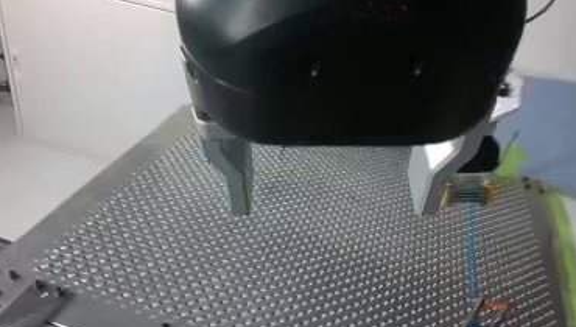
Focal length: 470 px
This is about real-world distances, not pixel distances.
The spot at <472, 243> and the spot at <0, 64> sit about 217 centimetres from each other.
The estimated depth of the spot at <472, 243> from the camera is 82 centimetres.
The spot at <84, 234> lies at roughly 69 centimetres from the camera.
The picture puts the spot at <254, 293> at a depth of 64 centimetres.
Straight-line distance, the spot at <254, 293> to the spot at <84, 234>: 26 centimetres.
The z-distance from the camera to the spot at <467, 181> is 60 centimetres.
